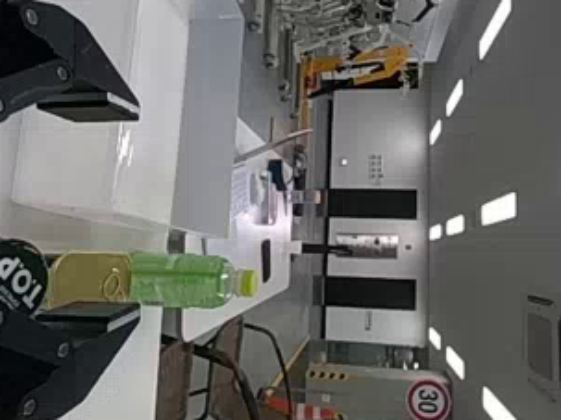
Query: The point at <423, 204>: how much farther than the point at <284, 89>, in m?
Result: 2.54 metres
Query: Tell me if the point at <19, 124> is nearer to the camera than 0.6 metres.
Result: yes
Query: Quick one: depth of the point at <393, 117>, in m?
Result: 7.49 metres
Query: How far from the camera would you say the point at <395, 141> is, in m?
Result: 7.45 metres
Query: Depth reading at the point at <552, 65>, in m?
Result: 3.40 metres
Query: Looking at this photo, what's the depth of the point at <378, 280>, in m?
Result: 7.45 metres
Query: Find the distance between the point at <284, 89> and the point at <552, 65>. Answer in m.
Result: 2.76 metres
